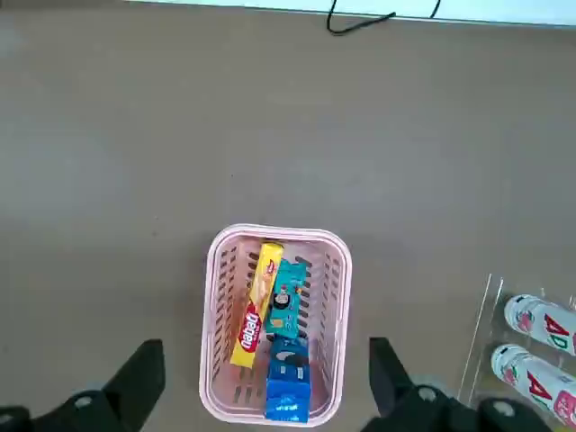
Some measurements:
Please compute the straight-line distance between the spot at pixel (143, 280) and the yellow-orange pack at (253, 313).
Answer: 231 mm
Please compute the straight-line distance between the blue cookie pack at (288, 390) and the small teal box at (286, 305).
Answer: 159 mm
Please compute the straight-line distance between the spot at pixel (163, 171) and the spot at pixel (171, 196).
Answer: 48 mm
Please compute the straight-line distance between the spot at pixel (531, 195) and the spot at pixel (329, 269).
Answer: 404 mm
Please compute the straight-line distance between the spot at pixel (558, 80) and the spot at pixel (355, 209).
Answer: 439 mm
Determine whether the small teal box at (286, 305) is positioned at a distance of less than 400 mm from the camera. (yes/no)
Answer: no
